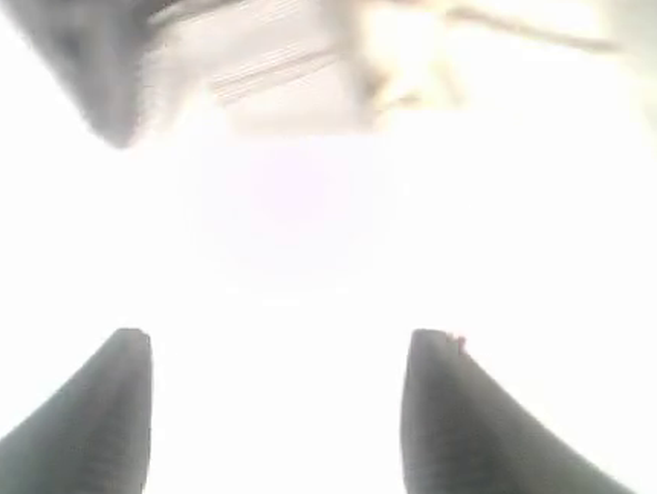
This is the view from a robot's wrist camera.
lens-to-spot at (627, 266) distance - 28 cm
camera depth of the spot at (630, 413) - 29 cm
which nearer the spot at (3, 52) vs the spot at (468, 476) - the spot at (468, 476)
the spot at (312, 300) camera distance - 27 cm
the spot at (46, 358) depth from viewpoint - 26 cm
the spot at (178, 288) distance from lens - 26 cm
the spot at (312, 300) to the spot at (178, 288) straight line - 5 cm
